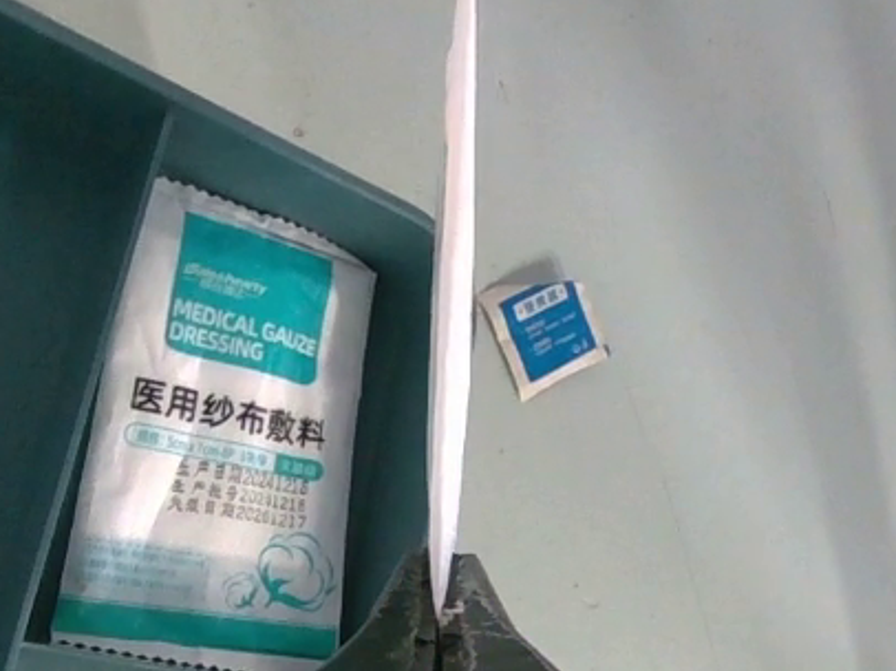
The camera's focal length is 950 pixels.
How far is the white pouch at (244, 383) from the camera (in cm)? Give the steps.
Actual size: about 9.9 cm
Endpoints: (189, 664), (276, 220)
Apparent size = sqrt((276 - 189)^2 + (664 - 220)^2) = 452 px
Distance from the camera = focal length * actual size / apparent size = 950 * 9.9 / 452 = 20.8 cm
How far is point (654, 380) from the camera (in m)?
0.445
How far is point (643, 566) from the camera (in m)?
0.432
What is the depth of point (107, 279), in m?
0.185
